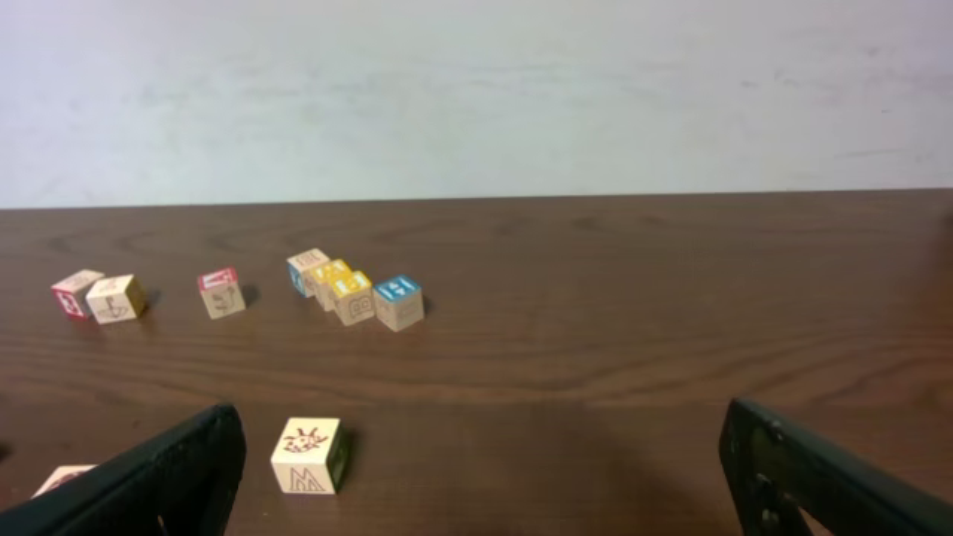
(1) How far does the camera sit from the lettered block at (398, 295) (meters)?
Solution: 0.379 m
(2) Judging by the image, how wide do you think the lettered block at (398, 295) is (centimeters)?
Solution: 3.8 cm
